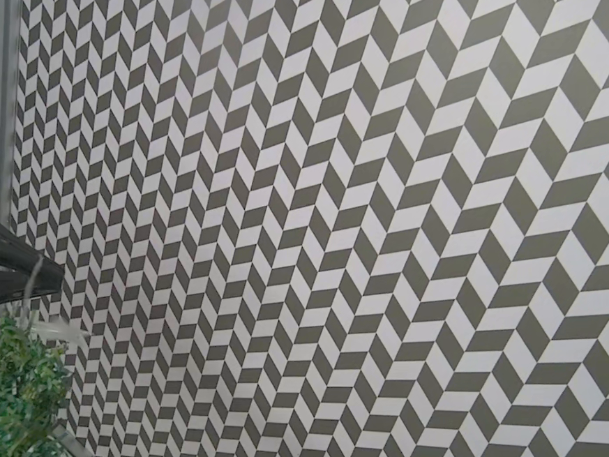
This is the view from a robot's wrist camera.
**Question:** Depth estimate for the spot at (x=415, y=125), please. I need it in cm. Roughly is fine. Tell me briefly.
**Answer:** About 41 centimetres from the camera.

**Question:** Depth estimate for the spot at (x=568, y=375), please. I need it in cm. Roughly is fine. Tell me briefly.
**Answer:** About 37 centimetres from the camera.

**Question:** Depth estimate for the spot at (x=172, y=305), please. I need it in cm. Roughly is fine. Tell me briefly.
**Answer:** About 54 centimetres from the camera.

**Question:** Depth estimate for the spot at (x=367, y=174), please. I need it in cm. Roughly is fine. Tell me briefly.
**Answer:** About 43 centimetres from the camera.

